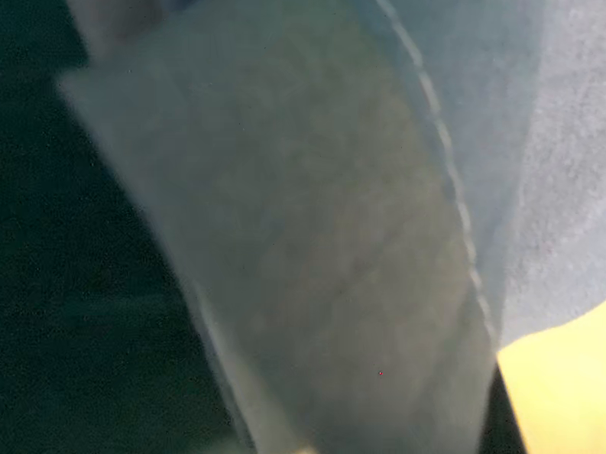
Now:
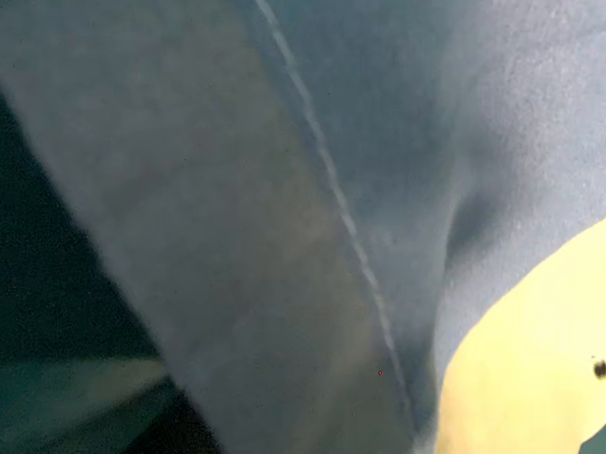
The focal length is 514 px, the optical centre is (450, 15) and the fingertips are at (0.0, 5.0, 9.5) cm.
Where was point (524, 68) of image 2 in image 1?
[601, 93]
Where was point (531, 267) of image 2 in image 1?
[583, 311]
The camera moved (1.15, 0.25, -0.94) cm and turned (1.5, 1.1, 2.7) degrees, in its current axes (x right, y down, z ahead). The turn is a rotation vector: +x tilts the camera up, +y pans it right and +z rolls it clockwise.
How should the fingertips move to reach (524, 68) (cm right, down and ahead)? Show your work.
Same point in image 1: (601, 93)
Lens distortion: small
Without the rotation = (601, 93) rotated by (-1.5, -1.1, -2.7) degrees = (595, 99)
Shift in x = 595 − 524 = 71 px
Pixels from centre = 595 − 450 = 145 px
Depth = (focal length × move right − pixels from centre × move ahead) ÷ shift = (514 × 1.15 − 145 × (-0.94)) ÷ 71 = (591.1 − (-136.3)) ÷ 71 = 727.4 ÷ 71 = 10.2 cm
Right of the camera = (x − centre x) × depth ÷ focal length = (524 − 450) × 10.2 ÷ 514 = 1.5 cm
Down from the camera = (y − centre y) × depth ÷ focal length = (68 − 15) × 10.2 ÷ 514 = 1.1 cm
Offset = (right, down, depth) − fingertips = (1.5, 1.1, 10.2) − (0.0, 5.0, 9.5) = (1.5, -3.9, 0.7) cm
Between the fingers? no
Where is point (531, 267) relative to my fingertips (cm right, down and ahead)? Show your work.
Same point in image 1: (583, 311)
Lens distortion: small
Without the rotation = (583, 311) rotated by (-1.5, -1.1, -2.7) degrees = (589, 321)
Shift in x = 589 − 531 = 58 px
Pixels from centre = 589 − 450 = 139 px
Depth = (focal length × move right − pixels from centre × move ahead) ÷ shift = (514 × 1.15 − 139 × (-0.94)) ÷ 58 = (591.1 − (-130.66)) ÷ 58 = 721.76 ÷ 58 = 12.4 cm
Right of the camera ≈ 2.0 cm
Down from the camera ≈ 5.7 cm
Offset = (right, down, depth) − fingertips = (2.0, 5.7, 12.4) − (0.0, 5.0, 9.5) = (2.0, 0.7, 2.9) cm
Between the fingers? no
